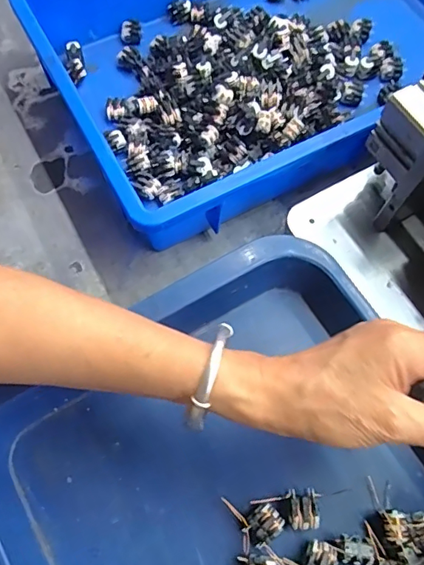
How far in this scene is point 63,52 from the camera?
0.499m

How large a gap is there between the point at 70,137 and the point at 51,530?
34.9 centimetres

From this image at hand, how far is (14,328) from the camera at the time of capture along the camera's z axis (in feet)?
0.785

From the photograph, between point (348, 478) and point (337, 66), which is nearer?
point (348, 478)

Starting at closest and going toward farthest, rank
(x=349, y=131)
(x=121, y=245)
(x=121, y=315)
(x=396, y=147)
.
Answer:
1. (x=121, y=315)
2. (x=396, y=147)
3. (x=349, y=131)
4. (x=121, y=245)

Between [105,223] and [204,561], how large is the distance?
28.4cm

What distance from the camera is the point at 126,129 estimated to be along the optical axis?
0.463 metres

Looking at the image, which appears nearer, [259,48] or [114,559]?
[114,559]

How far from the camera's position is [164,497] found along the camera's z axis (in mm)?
318

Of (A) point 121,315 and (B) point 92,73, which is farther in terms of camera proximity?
(B) point 92,73

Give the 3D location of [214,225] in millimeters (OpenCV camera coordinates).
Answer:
(2, -47, 412)

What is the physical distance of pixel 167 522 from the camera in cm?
31.2

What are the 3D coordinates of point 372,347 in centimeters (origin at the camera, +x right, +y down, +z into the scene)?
(7.7, 3.2, 23.5)

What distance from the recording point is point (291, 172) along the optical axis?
40.1 cm

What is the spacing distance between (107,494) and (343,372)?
18.6cm

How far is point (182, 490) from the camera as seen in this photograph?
0.321 meters

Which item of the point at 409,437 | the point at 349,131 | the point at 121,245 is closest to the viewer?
the point at 409,437

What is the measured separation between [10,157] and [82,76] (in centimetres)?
11.1

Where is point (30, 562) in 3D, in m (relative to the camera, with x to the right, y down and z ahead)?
(-0.113, 0.174, 0.288)

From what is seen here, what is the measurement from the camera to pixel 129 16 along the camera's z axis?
20.29 inches

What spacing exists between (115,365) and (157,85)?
1.043 feet

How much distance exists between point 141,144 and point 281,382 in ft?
0.965

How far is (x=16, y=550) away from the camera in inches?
11.21
